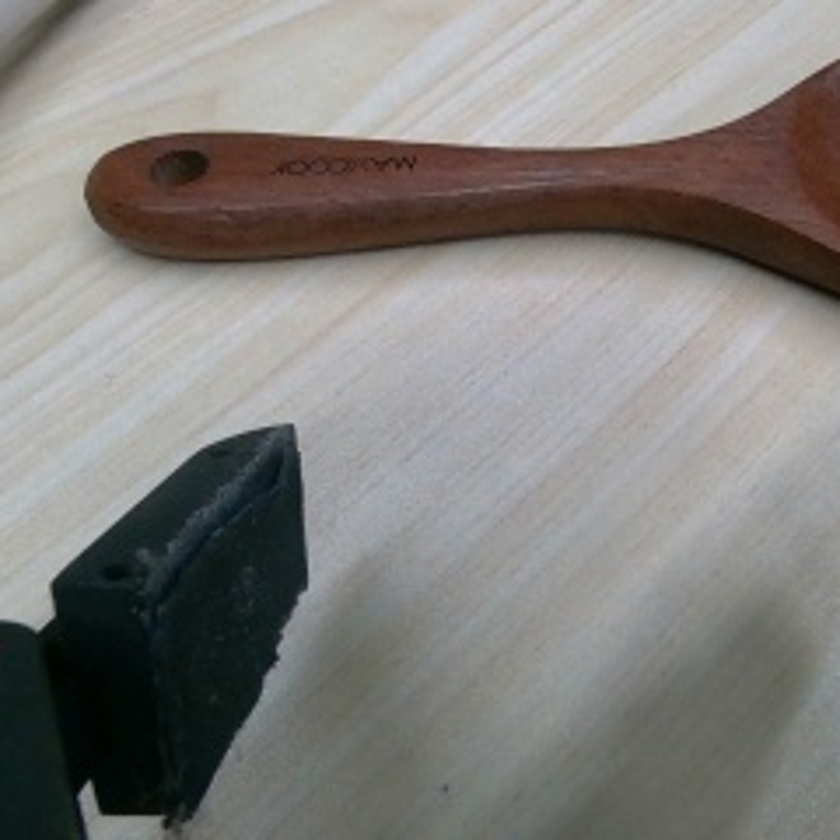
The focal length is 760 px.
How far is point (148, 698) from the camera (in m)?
0.063
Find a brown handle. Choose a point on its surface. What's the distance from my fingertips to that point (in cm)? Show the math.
Where the fingertips would meet: at (597, 470), depth ≈ 11.4 cm
Brown handle: at (201, 197), depth ≈ 13.3 cm
Forward = object depth − fingertip depth = 13.3 − 11.4 = 1.9 cm
Right of the fingertips ≈ -6.8 cm
Down from the fingertips ≈ -4.7 cm
Straight-line distance = √(forward² + right² + down²) = √(1.9² + (-6.8)² + (-4.7)²) = 8.5 cm
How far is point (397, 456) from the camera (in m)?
0.127
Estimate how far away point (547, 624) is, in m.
0.116
